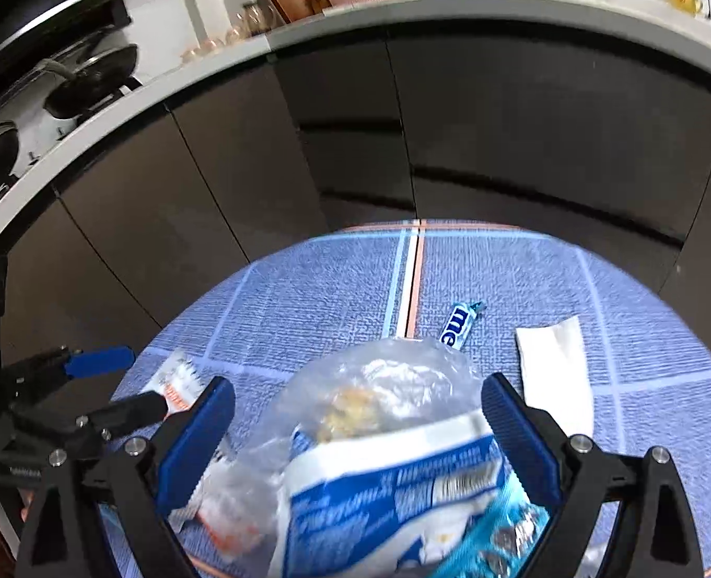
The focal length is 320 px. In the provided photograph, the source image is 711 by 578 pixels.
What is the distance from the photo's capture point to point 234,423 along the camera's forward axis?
0.20m

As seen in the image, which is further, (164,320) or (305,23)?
(164,320)

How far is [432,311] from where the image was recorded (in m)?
0.23

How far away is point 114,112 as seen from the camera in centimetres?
42.5

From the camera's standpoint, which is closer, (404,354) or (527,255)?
(404,354)

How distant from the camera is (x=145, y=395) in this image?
12.6 centimetres

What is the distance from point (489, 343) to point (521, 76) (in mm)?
504

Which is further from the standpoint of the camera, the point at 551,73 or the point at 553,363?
the point at 551,73

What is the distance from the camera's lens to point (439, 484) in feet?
0.34

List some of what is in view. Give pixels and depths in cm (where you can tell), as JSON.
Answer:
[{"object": "white napkin", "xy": [558, 369], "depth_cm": 16.6}, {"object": "blue candy roll", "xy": [456, 327], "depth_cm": 19.6}, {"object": "clear plastic bag", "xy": [386, 395]}, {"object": "teal foil wrapper", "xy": [485, 563]}]

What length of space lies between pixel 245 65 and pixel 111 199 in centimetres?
46.4

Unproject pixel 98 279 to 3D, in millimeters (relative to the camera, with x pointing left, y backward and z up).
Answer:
(549, -524, 19)

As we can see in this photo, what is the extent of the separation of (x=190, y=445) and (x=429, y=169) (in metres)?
0.74

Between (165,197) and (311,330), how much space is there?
584 millimetres

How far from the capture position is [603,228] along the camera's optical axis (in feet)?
1.70

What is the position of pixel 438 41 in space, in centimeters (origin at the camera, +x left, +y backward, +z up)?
(-15.2, -45.3, 46.3)

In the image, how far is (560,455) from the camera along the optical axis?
0.06m

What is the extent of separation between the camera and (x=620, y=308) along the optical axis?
0.19 metres
